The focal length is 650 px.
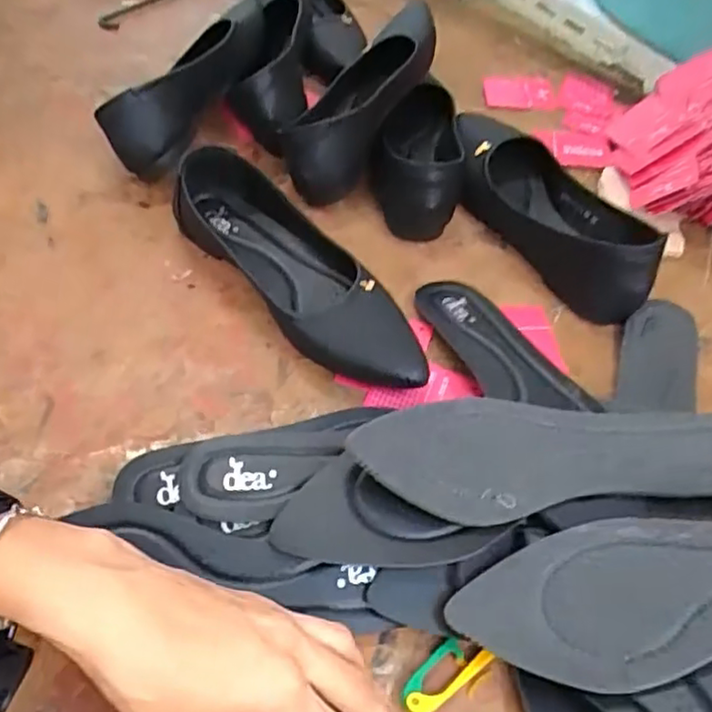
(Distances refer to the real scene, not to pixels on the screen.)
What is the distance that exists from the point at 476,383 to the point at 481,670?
0.600ft

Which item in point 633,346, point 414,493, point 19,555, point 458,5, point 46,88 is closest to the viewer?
point 19,555

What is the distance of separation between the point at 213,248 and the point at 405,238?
0.163m

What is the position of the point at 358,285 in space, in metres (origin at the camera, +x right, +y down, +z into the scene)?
(0.001, -0.050, 0.455)

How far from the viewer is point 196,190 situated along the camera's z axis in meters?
0.519

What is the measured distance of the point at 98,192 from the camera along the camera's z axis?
540 mm

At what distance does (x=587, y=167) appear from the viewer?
629mm

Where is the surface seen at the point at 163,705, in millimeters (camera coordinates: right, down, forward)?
(-76, 137, 248)

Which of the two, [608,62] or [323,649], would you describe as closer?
[323,649]

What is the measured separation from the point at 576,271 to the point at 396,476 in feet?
0.787

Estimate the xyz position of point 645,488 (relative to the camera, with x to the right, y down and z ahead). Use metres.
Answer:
(0.163, 0.076, 0.386)

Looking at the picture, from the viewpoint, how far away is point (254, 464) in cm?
38.0

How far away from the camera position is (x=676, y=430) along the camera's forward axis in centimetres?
40.1

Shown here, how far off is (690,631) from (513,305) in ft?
0.863

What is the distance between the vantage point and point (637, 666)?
1.040 ft

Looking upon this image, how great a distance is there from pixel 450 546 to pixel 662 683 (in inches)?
4.38

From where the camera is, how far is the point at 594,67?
704 mm

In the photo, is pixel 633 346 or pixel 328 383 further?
pixel 633 346

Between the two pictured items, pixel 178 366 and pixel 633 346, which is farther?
pixel 633 346

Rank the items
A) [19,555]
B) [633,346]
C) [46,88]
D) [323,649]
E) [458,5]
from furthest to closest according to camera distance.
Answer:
1. [458,5]
2. [46,88]
3. [633,346]
4. [323,649]
5. [19,555]

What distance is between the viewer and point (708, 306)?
0.530m

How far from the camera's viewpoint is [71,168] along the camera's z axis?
21.80 inches

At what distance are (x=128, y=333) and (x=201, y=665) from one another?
0.262 m
